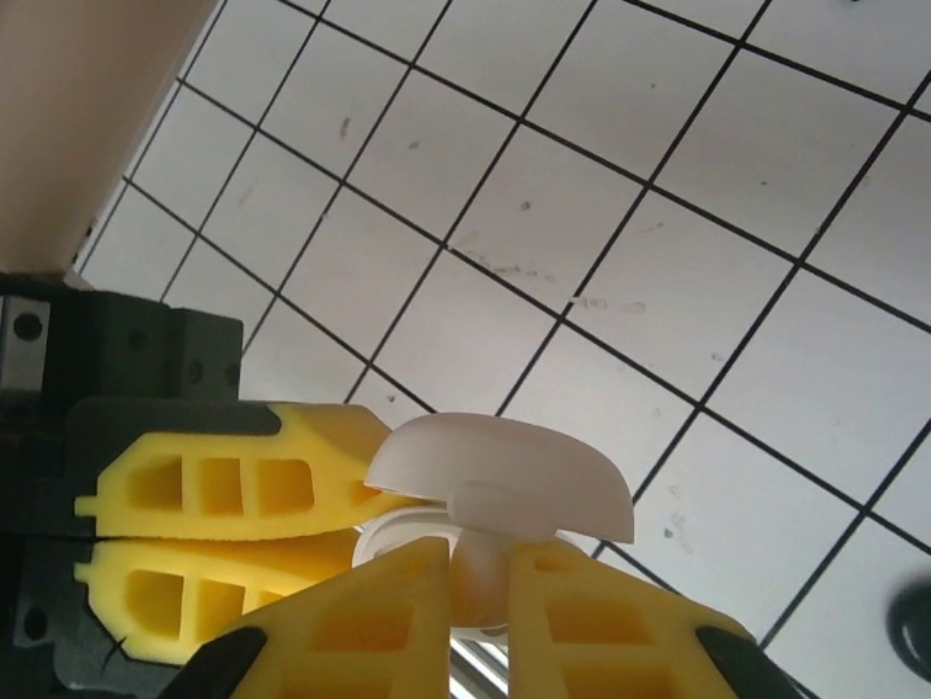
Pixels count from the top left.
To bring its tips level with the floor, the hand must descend 27.8 centimeters.
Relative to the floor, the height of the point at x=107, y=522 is 29.1 centimeters.
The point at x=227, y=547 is 28.1 centimeters above the floor.
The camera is 36.9 centimeters above the floor.
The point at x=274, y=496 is 27.7 centimeters above the floor.
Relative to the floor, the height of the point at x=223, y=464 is 28.1 centimeters.
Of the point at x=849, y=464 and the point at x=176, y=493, the point at x=176, y=493 is higher.
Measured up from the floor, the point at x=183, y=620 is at 28.5 centimeters.
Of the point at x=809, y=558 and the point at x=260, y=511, the point at x=260, y=511 is higher.
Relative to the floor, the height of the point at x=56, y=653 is 29.2 centimeters.
